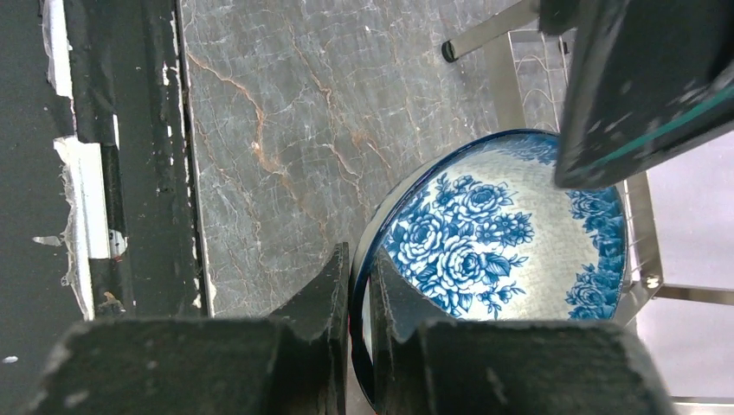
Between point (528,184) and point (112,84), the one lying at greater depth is point (112,84).
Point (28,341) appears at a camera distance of twenty centimetres.
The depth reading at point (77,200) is twenty-one centimetres.
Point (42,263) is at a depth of twenty centimetres.
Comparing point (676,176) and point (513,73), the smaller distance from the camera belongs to point (513,73).
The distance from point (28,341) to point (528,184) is twenty-six centimetres.
